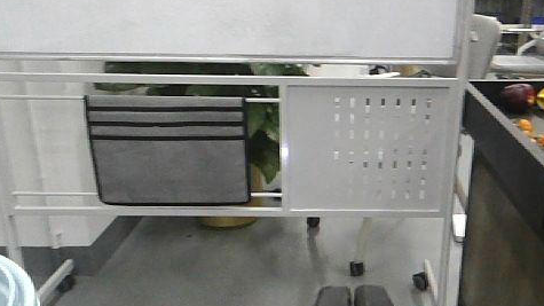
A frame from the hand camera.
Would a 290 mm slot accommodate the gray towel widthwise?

no

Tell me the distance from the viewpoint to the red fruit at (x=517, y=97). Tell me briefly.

The red fruit at (x=517, y=97) is at a depth of 1465 mm.

